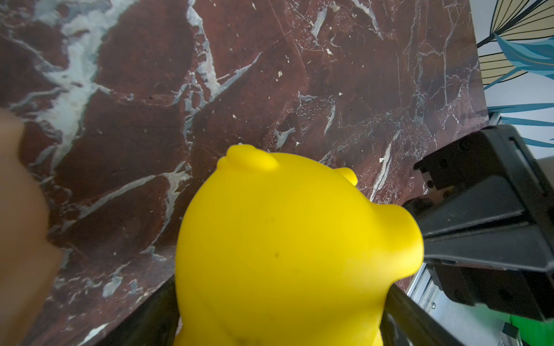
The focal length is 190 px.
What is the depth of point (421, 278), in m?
0.320
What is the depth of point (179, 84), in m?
0.134
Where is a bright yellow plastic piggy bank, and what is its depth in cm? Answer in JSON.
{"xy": [283, 218], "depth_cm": 7.0}
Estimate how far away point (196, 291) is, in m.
0.068
